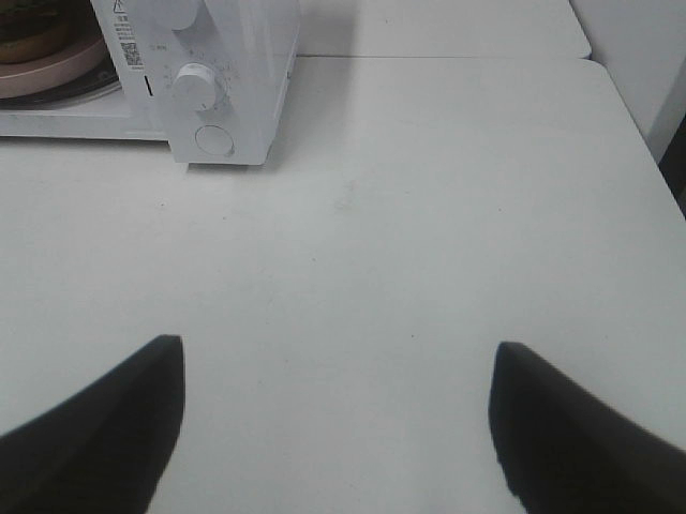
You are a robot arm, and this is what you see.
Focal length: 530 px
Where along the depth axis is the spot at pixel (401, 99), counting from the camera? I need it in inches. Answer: around 25.0 in
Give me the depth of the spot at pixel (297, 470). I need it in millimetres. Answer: around 348 mm
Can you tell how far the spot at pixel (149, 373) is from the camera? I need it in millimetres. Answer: around 93 mm
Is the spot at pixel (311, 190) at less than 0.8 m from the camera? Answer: yes
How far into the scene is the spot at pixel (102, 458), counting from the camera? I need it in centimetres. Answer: around 7.4 cm
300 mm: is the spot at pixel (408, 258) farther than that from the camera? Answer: yes
